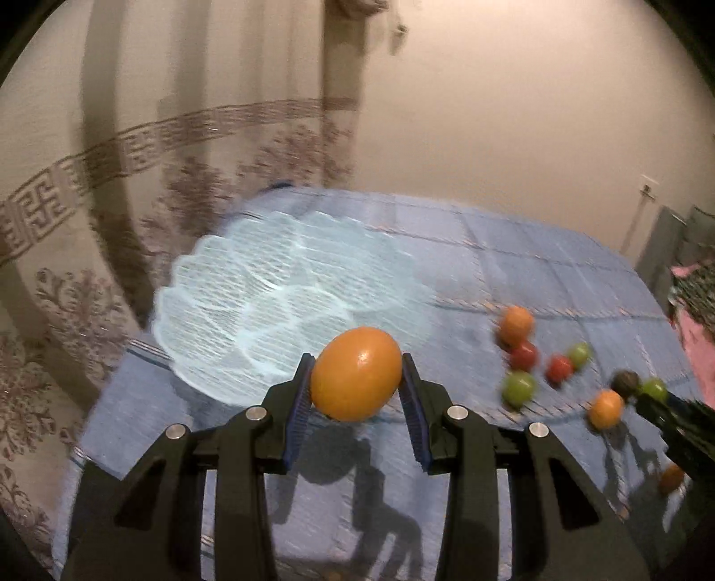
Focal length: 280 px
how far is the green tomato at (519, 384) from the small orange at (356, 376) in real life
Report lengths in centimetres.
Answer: ~16.2 centimetres
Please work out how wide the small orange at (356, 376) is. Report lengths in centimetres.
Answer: Roughly 3.3 centimetres.
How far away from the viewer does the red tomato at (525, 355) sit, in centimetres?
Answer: It's 20.6 centimetres away.
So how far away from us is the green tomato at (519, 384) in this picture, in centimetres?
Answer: Depth: 18.2 centimetres.
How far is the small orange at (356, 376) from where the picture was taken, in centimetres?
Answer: Looks like 9.8 centimetres.
